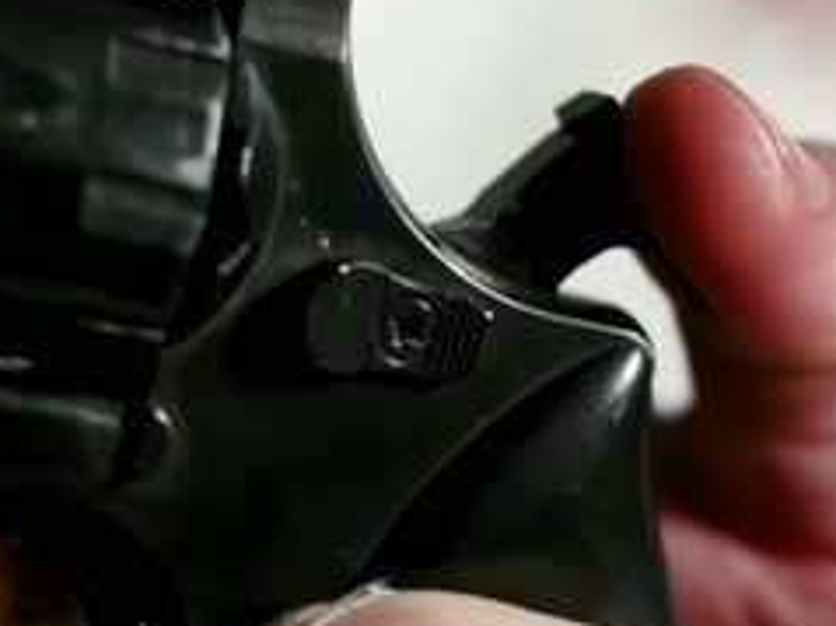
Let me know the depth of the revolver grip. (in cm) Leave out the unit.
=> 27
From where this photo was taken, how far away is the surface at <131, 299> (cm)? Leave out the unit.
=> 25
Give me the range from the camera to the surface at <313, 180>. (in cm) Leave out the unit.
=> 26
How far are the revolver grip seen at <550, 508> and the surface at <166, 365> from each other (cm)? Leave out the unit.
=> 4
